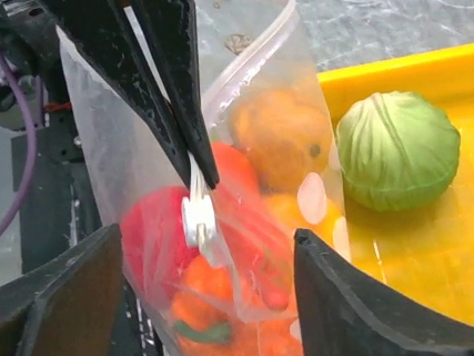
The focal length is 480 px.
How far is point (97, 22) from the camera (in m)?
0.137
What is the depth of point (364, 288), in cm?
9.5
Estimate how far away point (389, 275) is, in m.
0.403
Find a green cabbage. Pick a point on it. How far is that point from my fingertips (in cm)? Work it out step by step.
Where the fingertips would meet: at (205, 237), depth ≈ 14.9 cm
Green cabbage: at (395, 150), depth ≈ 35.7 cm
Ahead = object depth - fingertip depth = 35.7 - 14.9 = 20.8 cm
Right of the fingertips ≈ 13.3 cm
Down from the fingertips ≈ -3.8 cm
Distance = √(ahead² + right² + down²) = √(20.8² + 13.3² + (-3.8)²) = 25.0 cm
